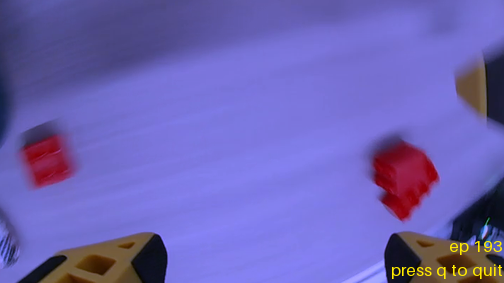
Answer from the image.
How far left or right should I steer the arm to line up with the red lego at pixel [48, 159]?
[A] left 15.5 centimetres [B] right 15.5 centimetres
A
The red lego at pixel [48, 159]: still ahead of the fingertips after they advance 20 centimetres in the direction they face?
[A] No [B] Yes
A
